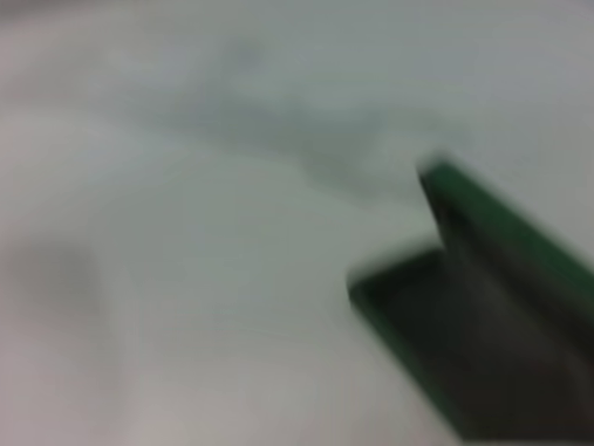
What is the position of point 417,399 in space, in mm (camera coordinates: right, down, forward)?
(61, 89, 357)

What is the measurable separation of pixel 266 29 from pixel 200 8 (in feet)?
0.315

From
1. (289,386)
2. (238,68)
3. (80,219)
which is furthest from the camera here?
(238,68)

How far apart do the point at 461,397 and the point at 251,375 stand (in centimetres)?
10.9

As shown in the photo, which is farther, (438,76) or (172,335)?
(438,76)

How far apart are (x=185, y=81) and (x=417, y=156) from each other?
0.822ft

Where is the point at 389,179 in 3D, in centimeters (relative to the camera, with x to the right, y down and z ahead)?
(6.6, -3.1, 50.2)

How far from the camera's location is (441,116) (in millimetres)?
561

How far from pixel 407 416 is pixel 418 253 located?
117mm

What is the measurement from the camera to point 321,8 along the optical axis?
755 mm

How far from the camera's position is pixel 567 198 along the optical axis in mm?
467

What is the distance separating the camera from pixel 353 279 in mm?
426

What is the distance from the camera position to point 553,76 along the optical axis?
0.593m

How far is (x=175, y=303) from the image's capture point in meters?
0.429

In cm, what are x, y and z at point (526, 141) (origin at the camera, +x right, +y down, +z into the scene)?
(17.1, -6.1, 52.3)

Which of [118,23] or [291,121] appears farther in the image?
[118,23]

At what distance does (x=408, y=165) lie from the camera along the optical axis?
0.514 meters

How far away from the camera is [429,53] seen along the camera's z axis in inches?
25.61

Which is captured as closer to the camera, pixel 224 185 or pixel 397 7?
pixel 224 185

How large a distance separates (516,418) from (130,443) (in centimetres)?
18.7

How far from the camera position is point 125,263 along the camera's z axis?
46.3 centimetres

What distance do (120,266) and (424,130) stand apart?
0.251 metres

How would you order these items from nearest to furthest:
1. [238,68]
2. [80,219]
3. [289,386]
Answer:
[289,386]
[80,219]
[238,68]
